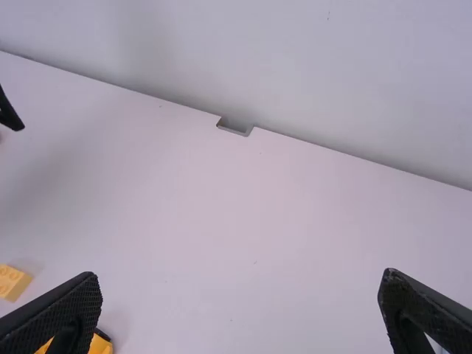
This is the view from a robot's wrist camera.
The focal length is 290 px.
**Question:** Tool tip moves 17 in along its heading. Still short of the lighter yellow block afterwards?
a. Yes
b. No
**Answer:** b.

**Question:** Tell me the sideways distance I'd have to cover to line up with the lighter yellow block.
a. left 10.4 in
b. right 10.4 in
**Answer:** a.

